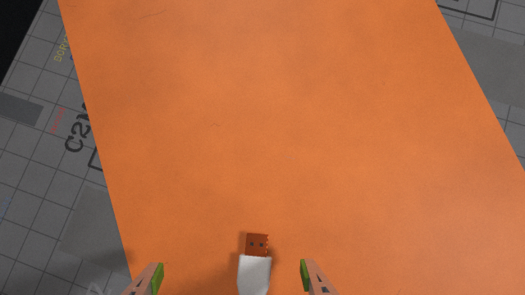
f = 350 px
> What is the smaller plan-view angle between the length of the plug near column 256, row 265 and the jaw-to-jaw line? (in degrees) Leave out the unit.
84
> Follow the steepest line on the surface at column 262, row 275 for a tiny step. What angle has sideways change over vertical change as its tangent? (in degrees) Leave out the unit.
90
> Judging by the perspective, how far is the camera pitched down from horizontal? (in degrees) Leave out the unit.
78
